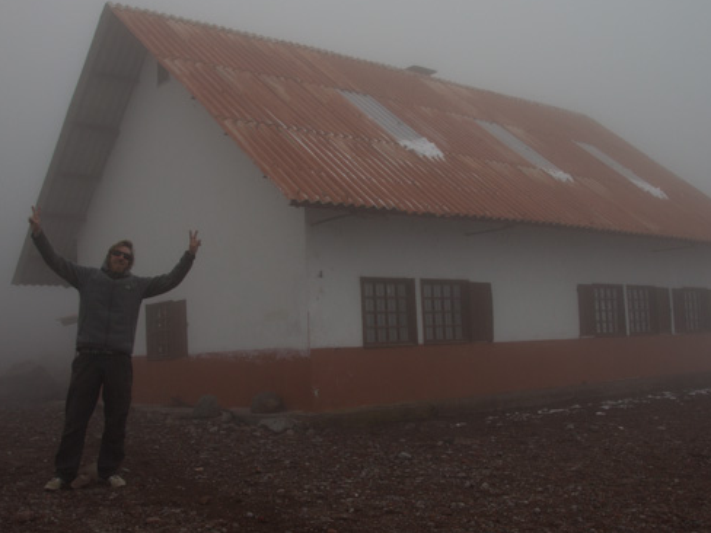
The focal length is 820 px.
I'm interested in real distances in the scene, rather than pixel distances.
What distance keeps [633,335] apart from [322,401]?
7.87 meters

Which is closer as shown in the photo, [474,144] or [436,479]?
[436,479]

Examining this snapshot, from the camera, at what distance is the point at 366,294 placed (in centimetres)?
1099

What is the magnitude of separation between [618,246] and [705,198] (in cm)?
599

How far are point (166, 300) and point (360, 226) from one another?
12.8 feet

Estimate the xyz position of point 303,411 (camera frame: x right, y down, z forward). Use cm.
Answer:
(-63, 177, 1004)

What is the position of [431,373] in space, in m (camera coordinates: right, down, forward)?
(1.06, 1.49, 11.40)

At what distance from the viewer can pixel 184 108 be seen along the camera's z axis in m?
12.7

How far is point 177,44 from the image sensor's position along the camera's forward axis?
1316 centimetres

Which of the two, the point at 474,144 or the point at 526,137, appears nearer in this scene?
the point at 474,144

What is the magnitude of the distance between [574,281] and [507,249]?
193 cm

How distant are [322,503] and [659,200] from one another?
13.5m

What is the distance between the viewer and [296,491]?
6413 mm

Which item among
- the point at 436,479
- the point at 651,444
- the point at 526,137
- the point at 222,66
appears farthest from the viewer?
the point at 526,137

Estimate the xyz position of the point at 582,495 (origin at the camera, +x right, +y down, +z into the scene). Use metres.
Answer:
(1.74, 1.76, 6.29)

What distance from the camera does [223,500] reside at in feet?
20.1

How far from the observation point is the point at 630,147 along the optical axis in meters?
22.3

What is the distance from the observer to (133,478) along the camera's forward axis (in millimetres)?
6721

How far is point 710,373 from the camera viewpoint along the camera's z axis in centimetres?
1709

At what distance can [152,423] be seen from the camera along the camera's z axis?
1043cm

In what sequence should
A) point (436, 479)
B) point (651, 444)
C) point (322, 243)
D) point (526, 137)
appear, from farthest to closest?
1. point (526, 137)
2. point (322, 243)
3. point (651, 444)
4. point (436, 479)

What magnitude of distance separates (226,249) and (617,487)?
672 centimetres

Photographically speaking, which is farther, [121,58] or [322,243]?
[121,58]
